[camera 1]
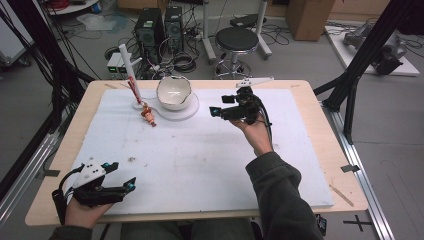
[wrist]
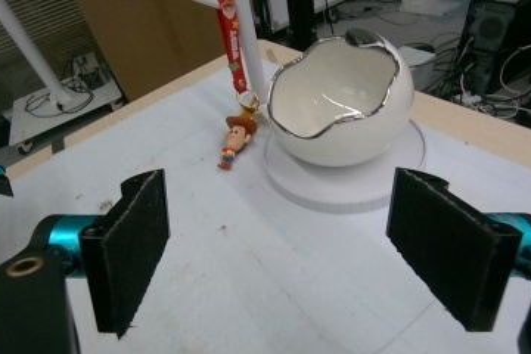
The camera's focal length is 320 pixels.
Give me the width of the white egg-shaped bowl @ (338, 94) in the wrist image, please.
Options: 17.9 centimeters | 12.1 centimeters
12.1 centimeters
